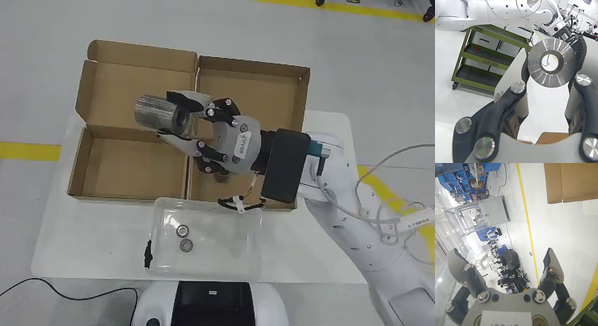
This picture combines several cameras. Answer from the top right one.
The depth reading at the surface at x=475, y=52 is 1.6 metres.
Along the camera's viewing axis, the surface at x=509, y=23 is 0.5 metres out.
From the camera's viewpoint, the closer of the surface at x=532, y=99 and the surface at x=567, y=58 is the surface at x=567, y=58.
